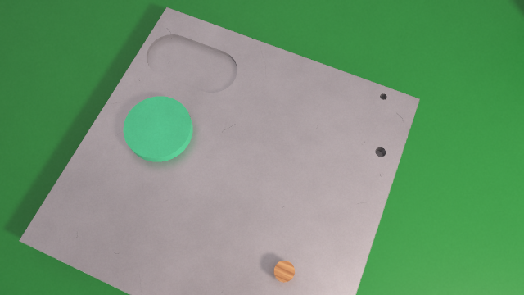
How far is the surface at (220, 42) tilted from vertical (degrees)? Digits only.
90

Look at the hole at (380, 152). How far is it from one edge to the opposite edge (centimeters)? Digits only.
0.7

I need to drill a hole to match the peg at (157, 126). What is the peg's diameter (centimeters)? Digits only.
4.6

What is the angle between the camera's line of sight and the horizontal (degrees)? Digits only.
69

